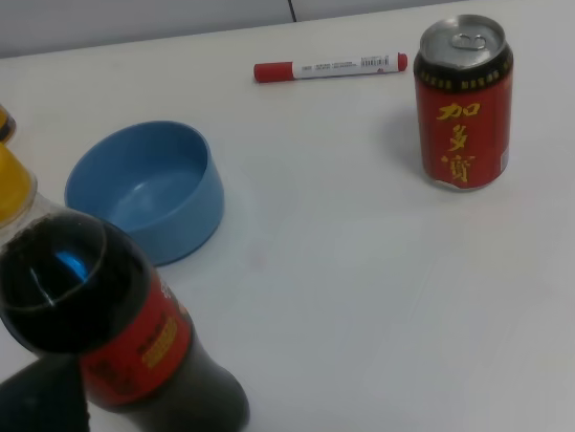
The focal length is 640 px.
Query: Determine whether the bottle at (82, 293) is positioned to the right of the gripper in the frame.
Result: No
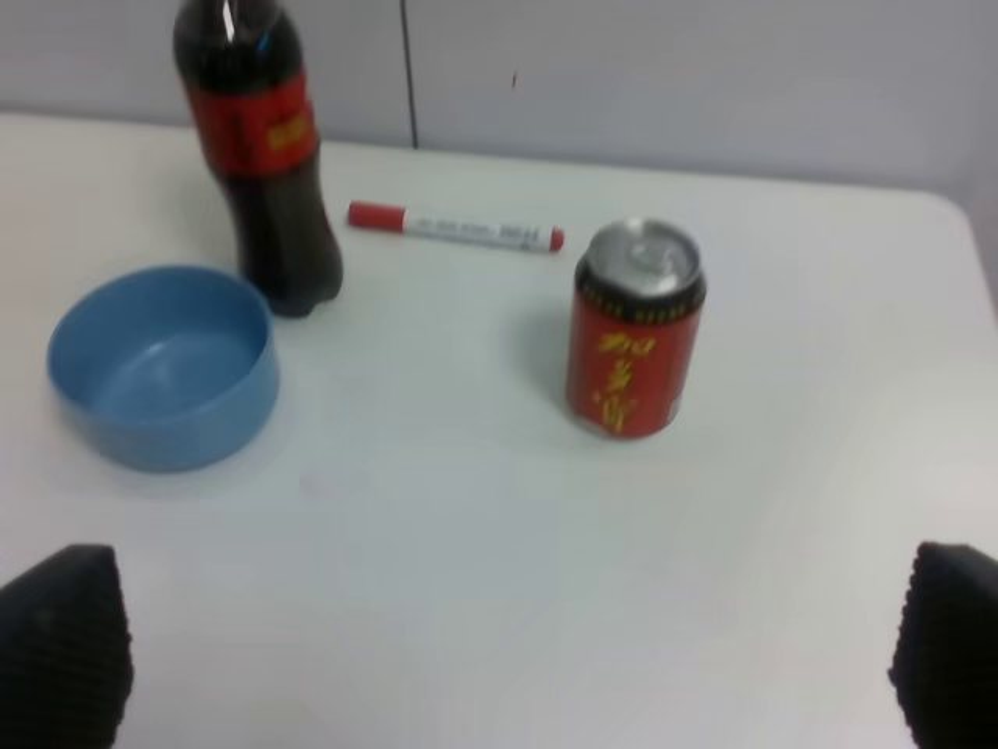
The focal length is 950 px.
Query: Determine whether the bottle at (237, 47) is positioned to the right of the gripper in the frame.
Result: No
